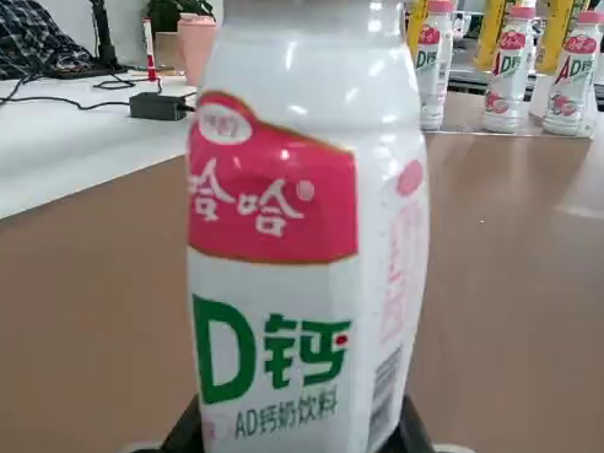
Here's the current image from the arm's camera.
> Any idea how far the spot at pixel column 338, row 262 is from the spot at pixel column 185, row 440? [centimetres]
Roughly 7.1 cm.
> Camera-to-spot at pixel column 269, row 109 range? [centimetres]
Roughly 7.6 cm.
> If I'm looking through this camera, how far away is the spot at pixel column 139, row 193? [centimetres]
Roughly 49.4 cm.
